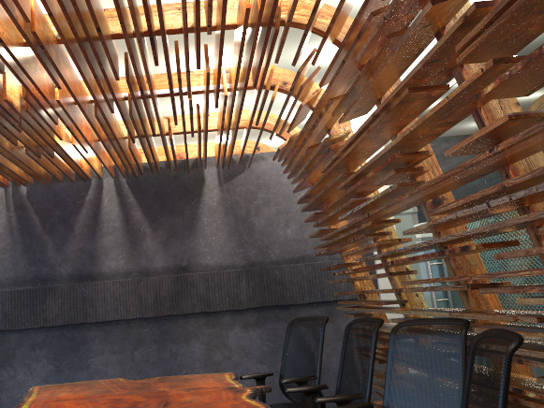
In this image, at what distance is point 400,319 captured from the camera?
241 inches

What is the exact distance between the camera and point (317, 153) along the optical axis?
6700mm

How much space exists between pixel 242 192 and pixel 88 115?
3.75m

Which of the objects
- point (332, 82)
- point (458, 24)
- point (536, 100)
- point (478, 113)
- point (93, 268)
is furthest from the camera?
point (93, 268)

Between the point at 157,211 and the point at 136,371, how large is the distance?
1808 millimetres

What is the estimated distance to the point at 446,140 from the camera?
301 inches

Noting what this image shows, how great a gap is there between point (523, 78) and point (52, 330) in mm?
7731

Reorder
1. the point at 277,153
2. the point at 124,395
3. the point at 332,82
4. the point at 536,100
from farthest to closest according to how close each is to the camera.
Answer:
the point at 277,153
the point at 124,395
the point at 536,100
the point at 332,82

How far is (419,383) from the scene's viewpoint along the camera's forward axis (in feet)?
15.4

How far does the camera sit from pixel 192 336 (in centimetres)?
974

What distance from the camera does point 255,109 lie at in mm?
6837

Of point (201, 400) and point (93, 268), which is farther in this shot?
point (93, 268)

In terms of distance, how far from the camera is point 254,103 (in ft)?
22.4

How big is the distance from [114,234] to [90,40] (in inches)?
215

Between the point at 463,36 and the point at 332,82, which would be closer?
the point at 463,36

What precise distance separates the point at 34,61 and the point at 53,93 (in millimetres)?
759

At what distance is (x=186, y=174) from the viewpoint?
9941mm

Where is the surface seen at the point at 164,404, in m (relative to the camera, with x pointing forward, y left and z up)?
(5.43, 0.69, -1.25)

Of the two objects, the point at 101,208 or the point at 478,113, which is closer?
the point at 478,113

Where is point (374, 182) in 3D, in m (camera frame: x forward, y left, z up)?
(5.27, -0.64, 0.14)

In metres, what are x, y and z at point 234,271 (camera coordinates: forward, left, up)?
(9.84, 0.44, -0.78)

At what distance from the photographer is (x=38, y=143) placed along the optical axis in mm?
7211

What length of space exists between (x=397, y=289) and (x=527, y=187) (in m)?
2.57
